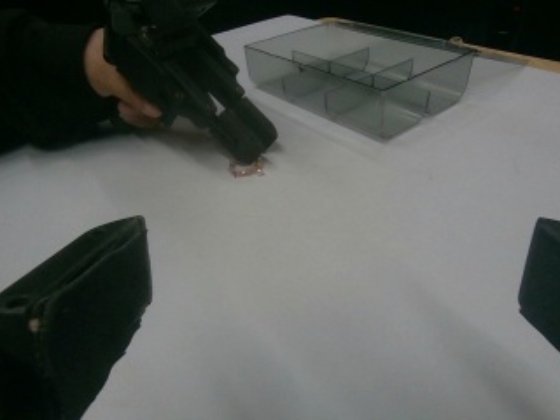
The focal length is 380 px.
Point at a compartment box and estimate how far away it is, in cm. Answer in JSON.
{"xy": [440, 83], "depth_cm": 31.2}
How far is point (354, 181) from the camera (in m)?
0.26
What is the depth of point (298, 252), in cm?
21.3
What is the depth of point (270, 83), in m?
0.38
